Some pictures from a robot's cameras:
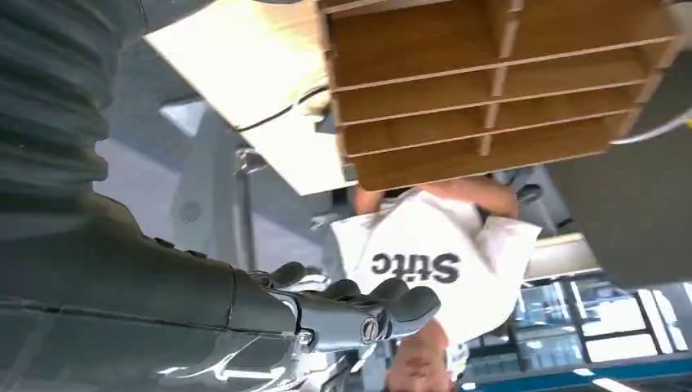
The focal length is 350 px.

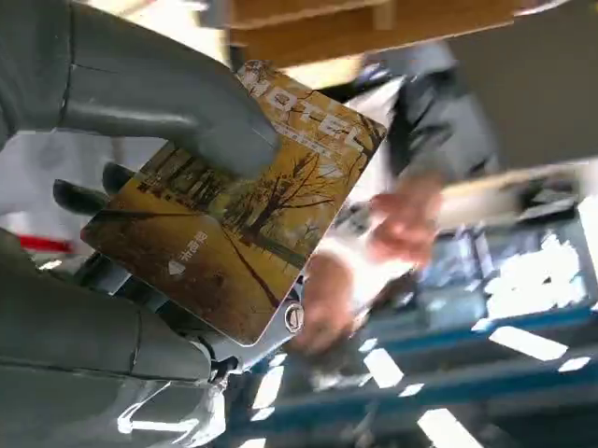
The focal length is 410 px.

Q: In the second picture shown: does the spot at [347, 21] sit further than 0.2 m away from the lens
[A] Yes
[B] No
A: A
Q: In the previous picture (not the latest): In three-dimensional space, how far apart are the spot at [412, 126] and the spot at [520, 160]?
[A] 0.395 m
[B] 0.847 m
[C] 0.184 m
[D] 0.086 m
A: D
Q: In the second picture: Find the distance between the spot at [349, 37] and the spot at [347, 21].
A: 0.012 m
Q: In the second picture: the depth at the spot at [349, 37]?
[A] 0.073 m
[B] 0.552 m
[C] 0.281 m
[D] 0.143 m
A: C
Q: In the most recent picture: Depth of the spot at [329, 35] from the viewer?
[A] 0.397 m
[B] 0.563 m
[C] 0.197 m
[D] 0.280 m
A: D
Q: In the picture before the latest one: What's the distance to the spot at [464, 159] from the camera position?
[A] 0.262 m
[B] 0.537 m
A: A
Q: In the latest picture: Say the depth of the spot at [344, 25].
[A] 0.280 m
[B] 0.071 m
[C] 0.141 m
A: A
